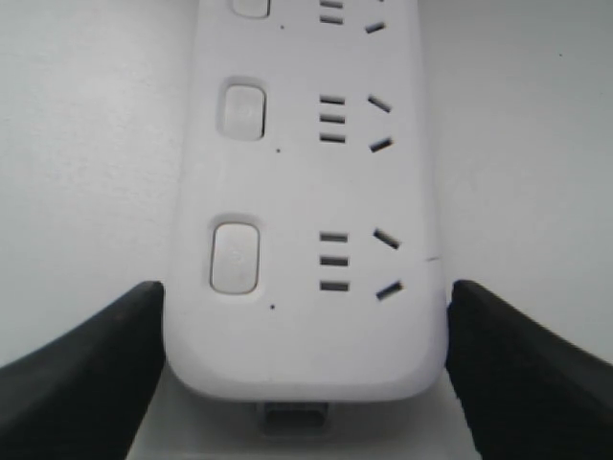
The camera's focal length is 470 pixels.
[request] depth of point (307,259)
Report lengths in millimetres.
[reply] 117 millimetres
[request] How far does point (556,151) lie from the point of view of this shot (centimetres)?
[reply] 17.7 centimetres
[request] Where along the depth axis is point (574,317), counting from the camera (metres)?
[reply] 0.155 metres
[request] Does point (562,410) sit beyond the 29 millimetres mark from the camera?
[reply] yep
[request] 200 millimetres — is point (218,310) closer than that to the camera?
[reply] yep
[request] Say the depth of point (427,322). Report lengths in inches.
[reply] 3.7 inches
